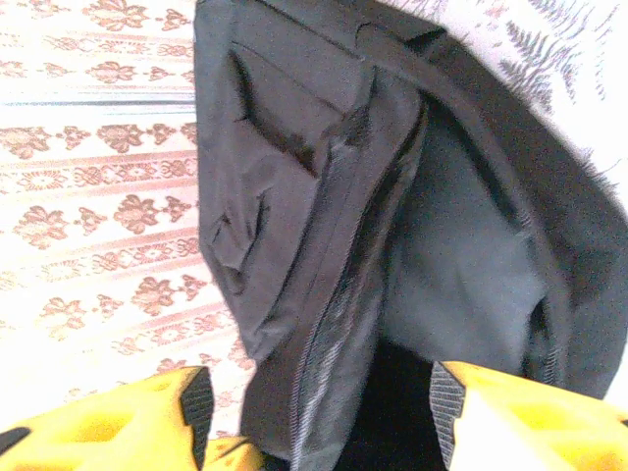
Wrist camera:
* **camera-nearest of pixel (x=534, y=97) and pixel (x=299, y=57):** pixel (x=534, y=97)
* **depth of pixel (x=307, y=388) (cm):** 16.2
* **more remote of pixel (x=290, y=270) and pixel (x=157, y=47):** pixel (x=157, y=47)
* **pixel (x=527, y=278) depth (from camera) (cm):** 21.2
* **distance from camera to pixel (x=68, y=130) (cm):** 60.7
* **Distance (pixel (x=299, y=57), pixel (x=527, y=278)) (cm):** 20.4
